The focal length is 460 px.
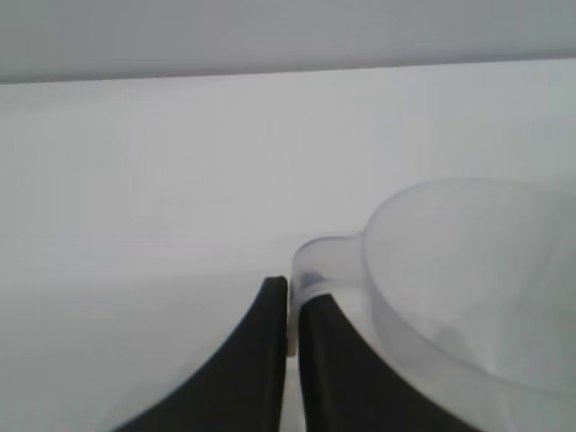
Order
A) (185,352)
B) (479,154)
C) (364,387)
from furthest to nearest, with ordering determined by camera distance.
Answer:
(479,154) → (185,352) → (364,387)

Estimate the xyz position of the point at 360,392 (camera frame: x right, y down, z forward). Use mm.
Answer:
(10, 29, 71)

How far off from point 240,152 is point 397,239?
0.359ft

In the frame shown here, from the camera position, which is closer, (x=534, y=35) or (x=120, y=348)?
(x=120, y=348)

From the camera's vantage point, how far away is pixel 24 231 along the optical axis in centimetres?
23.0

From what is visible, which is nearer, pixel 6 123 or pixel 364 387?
pixel 364 387

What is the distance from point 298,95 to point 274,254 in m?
0.153

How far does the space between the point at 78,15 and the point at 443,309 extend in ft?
0.975

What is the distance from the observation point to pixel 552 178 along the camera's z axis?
0.266 m

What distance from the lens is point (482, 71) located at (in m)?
0.364

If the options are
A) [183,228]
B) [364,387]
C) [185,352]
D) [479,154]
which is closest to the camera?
[364,387]

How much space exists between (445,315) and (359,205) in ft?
0.239

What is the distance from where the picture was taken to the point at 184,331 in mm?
189

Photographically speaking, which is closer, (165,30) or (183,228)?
(183,228)

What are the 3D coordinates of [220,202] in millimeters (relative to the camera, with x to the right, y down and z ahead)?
(-39, -1, 248)

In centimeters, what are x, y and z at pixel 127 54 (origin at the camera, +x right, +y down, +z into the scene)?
(-12.3, -11.0, 34.4)

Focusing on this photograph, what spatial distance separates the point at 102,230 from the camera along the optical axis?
0.231m

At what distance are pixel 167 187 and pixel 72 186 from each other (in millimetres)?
52

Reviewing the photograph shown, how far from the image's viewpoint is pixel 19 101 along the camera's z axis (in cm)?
32.2

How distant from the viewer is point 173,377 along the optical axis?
17.4cm

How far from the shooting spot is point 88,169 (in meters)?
0.267

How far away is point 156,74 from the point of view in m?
0.358

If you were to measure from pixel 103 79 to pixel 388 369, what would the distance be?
1.116 ft
